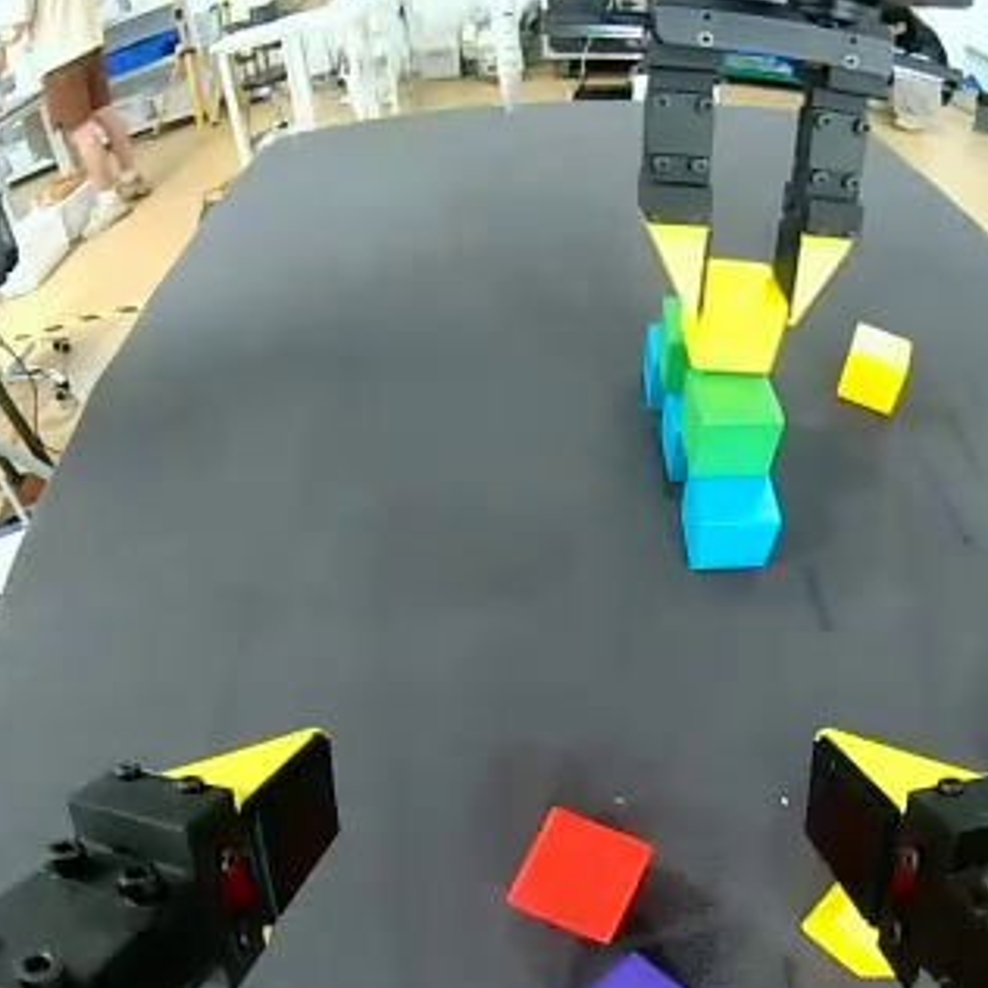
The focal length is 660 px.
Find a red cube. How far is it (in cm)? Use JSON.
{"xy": [579, 877], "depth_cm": 15.7}
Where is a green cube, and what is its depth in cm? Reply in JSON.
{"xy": [733, 408], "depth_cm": 22.6}
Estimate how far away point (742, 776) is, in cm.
20.3
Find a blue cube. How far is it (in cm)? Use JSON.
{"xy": [733, 517], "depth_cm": 23.5}
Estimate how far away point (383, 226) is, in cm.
43.5
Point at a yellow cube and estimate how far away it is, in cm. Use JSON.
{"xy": [877, 361], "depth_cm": 29.9}
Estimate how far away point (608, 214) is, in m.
0.443
